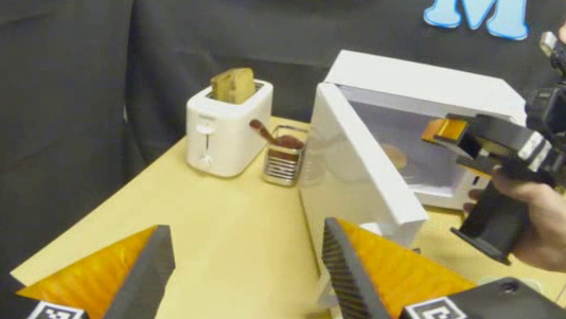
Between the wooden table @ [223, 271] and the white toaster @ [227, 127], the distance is 310 mm.
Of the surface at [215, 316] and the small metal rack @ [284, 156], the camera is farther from the small metal rack @ [284, 156].
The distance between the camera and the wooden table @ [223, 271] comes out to 499 mm.
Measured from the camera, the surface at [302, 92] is 1042 mm away.
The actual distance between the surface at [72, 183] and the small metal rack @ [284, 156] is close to 678 mm.
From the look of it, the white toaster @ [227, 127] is 646 mm from the camera.
